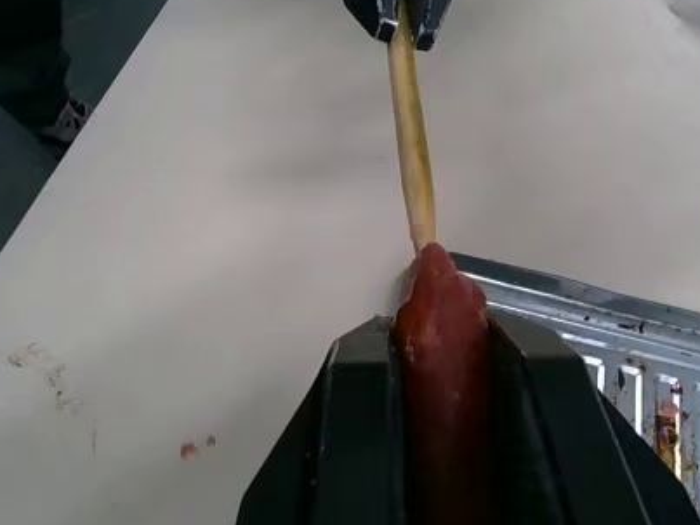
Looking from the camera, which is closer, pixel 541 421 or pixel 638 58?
pixel 541 421

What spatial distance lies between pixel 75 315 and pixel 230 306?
43mm

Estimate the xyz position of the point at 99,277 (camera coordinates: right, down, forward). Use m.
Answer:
(-0.072, 0.004, 0.206)

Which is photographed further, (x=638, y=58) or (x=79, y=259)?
(x=638, y=58)

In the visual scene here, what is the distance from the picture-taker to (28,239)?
20.7 cm

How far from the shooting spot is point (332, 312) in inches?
8.10

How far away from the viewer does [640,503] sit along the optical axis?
2.31 inches

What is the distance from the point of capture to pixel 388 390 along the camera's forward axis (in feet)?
0.24

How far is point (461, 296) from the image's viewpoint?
8.9cm

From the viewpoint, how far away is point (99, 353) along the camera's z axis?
195 mm

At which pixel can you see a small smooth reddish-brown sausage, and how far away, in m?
(443, 334), 0.084 m

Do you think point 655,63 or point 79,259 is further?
point 655,63

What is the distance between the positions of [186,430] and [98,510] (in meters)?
0.03

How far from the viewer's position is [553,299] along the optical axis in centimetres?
19.8

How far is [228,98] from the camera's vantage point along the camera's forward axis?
24.4 centimetres

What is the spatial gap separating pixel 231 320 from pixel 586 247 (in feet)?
0.39

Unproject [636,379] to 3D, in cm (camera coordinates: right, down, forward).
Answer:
(8.4, 3.4, 19.4)
